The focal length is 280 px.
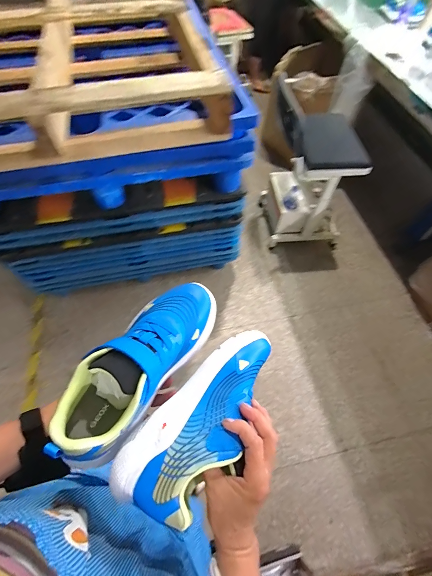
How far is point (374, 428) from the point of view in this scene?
1165mm

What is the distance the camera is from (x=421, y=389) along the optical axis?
49.47 inches

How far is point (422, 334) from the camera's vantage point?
137.1cm

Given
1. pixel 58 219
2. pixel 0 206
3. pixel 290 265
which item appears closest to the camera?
pixel 0 206

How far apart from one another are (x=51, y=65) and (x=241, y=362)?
0.926m

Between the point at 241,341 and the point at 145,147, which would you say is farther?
the point at 145,147

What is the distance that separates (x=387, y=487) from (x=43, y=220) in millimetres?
1596

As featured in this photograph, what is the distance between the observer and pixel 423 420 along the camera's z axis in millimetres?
1189

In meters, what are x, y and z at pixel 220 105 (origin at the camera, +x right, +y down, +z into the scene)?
(0.012, -0.451, 0.691)

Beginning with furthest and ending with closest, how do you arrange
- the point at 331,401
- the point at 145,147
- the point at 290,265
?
the point at 290,265
the point at 331,401
the point at 145,147

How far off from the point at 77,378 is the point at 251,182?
1.787 m

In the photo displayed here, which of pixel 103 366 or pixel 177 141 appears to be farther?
pixel 177 141

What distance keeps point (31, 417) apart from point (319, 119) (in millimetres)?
1433

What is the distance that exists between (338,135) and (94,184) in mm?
1072

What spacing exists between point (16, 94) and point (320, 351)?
4.534ft

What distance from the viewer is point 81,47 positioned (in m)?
1.056

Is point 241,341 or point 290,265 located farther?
point 290,265

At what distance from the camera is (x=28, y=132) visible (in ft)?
2.602

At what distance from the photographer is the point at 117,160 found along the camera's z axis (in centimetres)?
81.8

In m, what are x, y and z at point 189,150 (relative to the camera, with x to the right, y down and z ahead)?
(-0.079, -0.416, 0.848)

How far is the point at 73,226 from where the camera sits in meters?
1.001

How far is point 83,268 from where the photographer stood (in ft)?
3.954

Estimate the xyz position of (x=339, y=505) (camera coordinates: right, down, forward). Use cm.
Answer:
(46.4, 81.9, 105.3)
